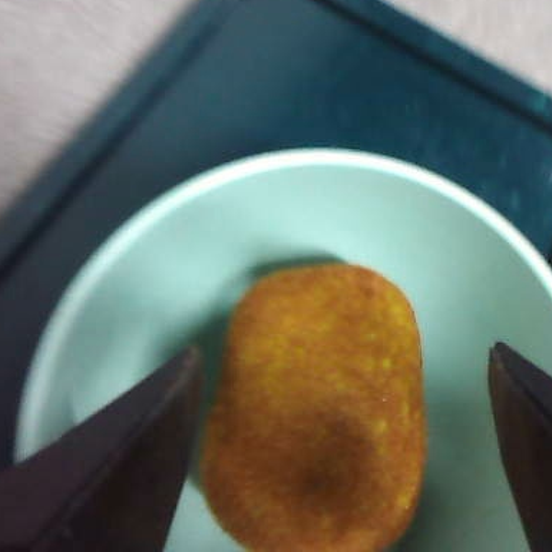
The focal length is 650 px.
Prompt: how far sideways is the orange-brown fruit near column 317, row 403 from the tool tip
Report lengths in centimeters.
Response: 0.8 left

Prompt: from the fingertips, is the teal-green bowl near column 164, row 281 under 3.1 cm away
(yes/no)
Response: No.

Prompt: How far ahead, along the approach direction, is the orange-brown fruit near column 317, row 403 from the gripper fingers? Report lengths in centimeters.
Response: 1.7

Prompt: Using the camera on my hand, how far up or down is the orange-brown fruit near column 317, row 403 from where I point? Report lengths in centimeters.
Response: 2.2 down

